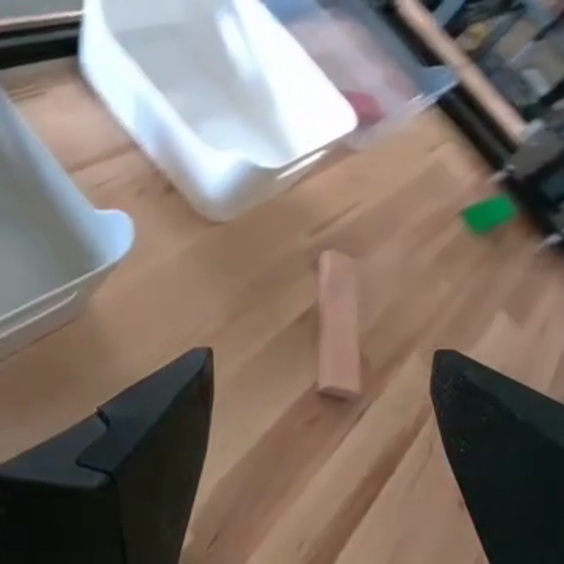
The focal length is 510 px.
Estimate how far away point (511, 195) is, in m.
0.656
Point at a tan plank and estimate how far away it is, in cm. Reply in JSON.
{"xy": [339, 320], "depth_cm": 39.3}
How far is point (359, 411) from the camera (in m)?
0.380
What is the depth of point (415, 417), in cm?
40.5
